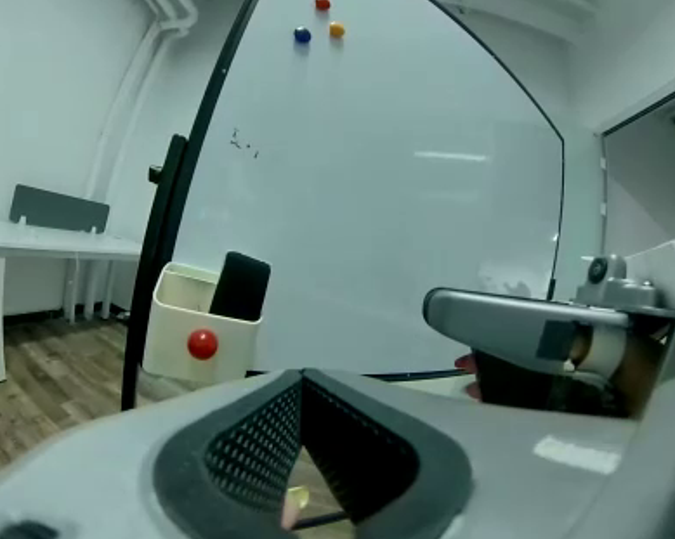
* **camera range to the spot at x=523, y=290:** 29.6 in
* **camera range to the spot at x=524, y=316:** 4.2 in
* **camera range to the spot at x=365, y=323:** 18.4 in
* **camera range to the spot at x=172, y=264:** 11.8 in
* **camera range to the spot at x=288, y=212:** 14.5 in
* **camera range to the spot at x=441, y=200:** 20.3 in
